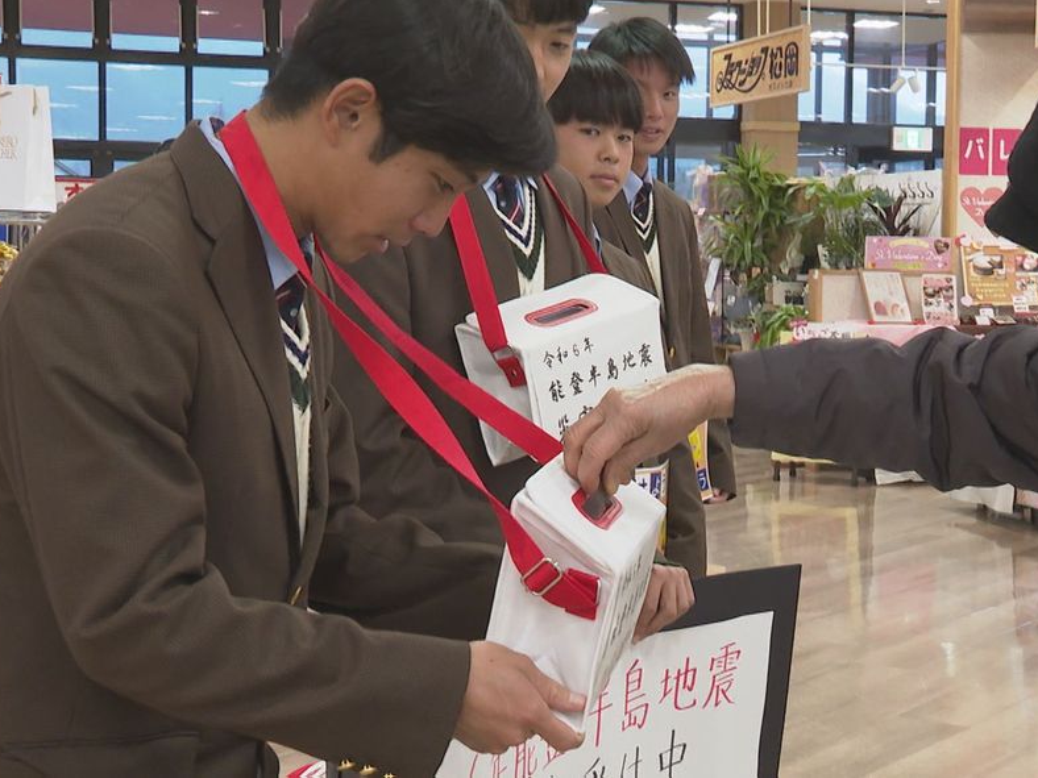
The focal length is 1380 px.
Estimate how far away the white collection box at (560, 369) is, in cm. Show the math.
Edge pixels: (467, 377), (659, 313)
Real span ≈ 25.7 cm
Apparent span = √((659 - 467)² + (377 - 313)²) = 202 px
Distance from the camera = focal length × real span / apparent span = 1380 × 25.7 / 202 = 175.6 cm
